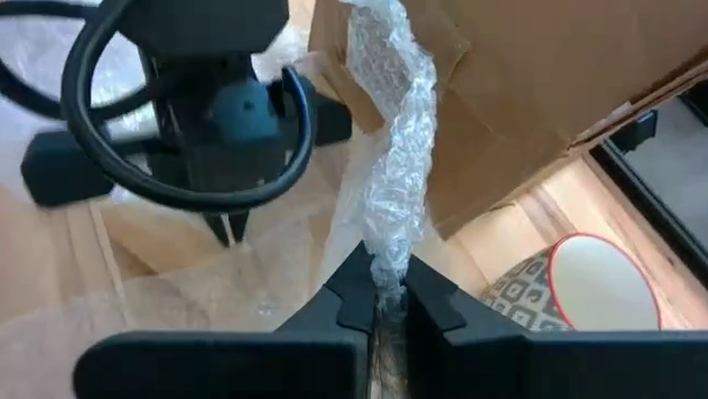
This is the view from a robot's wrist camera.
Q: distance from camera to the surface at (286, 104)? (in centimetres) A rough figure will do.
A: It's roughly 17 centimetres from the lens.
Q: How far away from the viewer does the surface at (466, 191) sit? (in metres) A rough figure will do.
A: Around 0.30 metres.
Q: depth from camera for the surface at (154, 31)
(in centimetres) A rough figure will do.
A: Depth: 12 centimetres.
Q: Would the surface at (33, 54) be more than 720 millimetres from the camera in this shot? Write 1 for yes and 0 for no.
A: 0
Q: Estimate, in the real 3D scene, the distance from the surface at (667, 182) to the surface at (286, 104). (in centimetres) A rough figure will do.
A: Somewhere around 45 centimetres.
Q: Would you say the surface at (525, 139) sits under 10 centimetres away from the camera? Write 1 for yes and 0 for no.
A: 0
